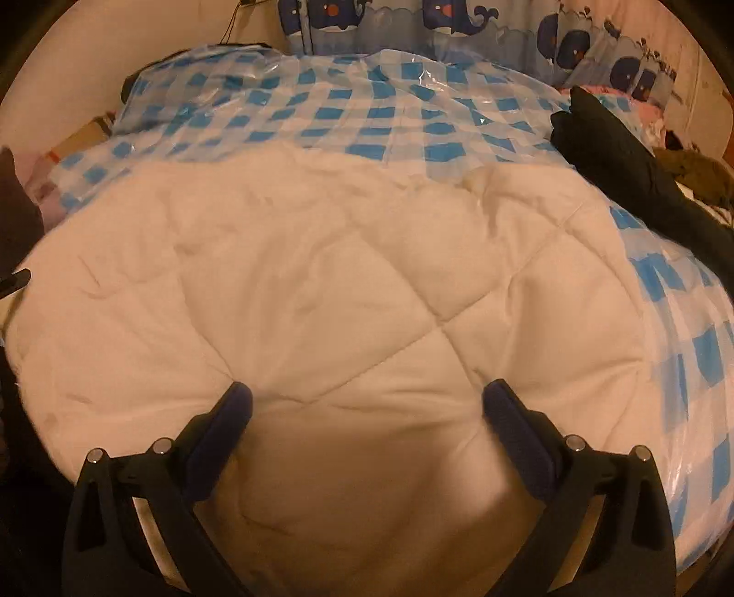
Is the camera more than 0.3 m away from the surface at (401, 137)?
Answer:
Yep.
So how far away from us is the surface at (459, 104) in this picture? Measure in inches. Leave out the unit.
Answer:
19.0
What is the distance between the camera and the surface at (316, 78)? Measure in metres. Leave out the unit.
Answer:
0.574
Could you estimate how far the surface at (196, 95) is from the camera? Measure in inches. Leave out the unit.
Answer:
19.6
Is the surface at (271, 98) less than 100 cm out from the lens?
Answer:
Yep.
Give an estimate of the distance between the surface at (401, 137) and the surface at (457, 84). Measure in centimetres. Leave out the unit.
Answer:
35.2
